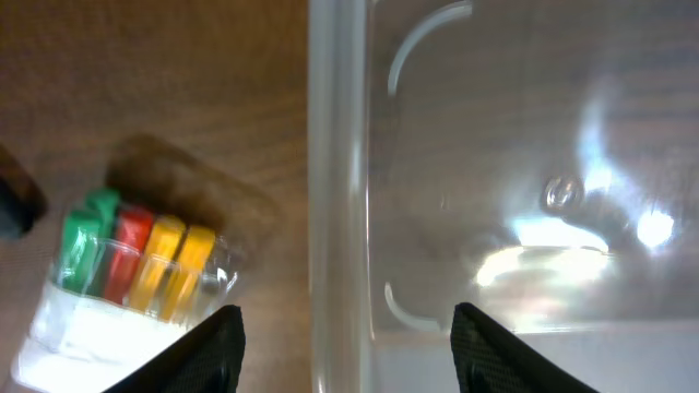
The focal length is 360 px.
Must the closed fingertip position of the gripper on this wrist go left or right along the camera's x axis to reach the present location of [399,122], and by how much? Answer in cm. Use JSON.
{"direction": "right", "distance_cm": 2.0}

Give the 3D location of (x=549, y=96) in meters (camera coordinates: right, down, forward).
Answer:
(0.078, -0.040, 0.138)

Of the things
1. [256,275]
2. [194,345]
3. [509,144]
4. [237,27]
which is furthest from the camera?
[256,275]

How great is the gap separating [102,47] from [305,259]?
4.47 inches

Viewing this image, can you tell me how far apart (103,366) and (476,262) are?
167 mm

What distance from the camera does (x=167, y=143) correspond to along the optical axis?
141 millimetres

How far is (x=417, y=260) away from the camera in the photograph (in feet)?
0.546

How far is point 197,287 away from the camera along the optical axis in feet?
0.510

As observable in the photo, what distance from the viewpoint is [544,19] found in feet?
0.415

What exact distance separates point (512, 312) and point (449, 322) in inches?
1.29

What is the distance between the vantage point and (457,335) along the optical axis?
9.2cm

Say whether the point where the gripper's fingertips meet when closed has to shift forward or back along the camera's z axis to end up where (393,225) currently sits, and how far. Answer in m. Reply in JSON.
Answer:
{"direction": "forward", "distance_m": 0.063}

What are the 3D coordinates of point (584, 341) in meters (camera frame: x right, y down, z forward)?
(0.128, 0.078, 0.191)

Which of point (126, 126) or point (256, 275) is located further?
point (256, 275)

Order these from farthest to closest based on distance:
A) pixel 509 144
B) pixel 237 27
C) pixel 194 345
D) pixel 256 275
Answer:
pixel 256 275
pixel 509 144
pixel 237 27
pixel 194 345

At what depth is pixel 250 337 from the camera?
0.183 meters

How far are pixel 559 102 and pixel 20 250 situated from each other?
24.0cm

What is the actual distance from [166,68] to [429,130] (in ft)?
0.335

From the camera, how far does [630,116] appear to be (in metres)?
0.142

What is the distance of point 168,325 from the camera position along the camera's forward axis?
0.467 ft

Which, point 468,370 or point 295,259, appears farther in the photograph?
point 295,259

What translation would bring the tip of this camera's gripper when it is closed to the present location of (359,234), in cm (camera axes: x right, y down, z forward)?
(0.5, -1.7, 6.5)

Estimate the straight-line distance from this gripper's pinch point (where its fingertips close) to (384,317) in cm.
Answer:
9.1

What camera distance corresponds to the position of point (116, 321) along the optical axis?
5.39 inches

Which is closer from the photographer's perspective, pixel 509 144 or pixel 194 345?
pixel 194 345

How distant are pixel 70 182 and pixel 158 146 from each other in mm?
43

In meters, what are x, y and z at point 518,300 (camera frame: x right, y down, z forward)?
(0.085, 0.052, 0.179)
